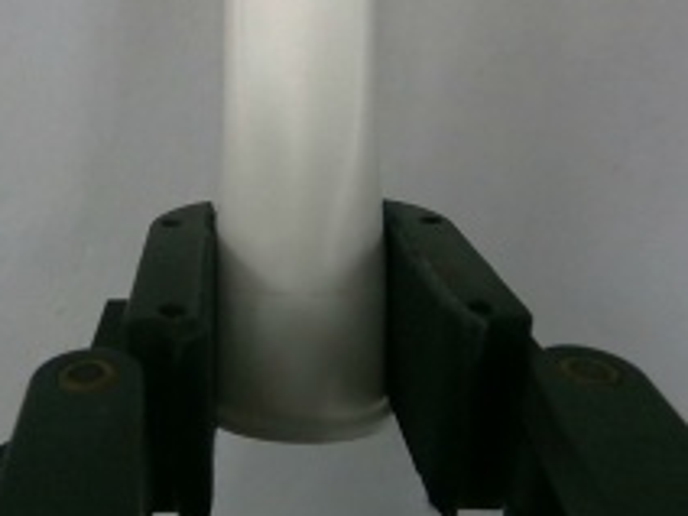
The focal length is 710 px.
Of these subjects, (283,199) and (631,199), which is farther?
(631,199)

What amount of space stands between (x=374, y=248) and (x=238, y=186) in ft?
0.057

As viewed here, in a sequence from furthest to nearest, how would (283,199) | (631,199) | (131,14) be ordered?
(631,199), (131,14), (283,199)

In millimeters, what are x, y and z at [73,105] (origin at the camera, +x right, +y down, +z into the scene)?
(-47, -26, 115)

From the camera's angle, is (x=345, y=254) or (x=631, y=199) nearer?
(x=345, y=254)

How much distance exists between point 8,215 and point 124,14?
0.133ft

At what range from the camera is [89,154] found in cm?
11.7

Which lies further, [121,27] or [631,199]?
[631,199]

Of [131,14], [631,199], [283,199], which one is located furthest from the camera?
[631,199]

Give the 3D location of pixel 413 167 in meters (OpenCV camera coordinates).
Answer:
(0.012, -0.016, 0.128)

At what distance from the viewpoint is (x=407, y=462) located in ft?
0.446

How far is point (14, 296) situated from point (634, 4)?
121 millimetres

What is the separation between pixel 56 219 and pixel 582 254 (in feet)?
0.311

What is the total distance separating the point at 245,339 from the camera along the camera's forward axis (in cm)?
8.0

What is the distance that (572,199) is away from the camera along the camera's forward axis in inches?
5.27

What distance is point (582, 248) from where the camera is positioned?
0.445 ft

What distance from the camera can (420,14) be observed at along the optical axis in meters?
0.124

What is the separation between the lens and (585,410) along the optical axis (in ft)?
0.195

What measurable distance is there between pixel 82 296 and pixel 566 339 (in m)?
0.088

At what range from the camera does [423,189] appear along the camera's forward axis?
12.9 cm

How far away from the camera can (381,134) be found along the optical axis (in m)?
0.126

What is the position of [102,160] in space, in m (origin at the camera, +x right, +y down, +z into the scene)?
(-0.042, -0.017, 0.118)
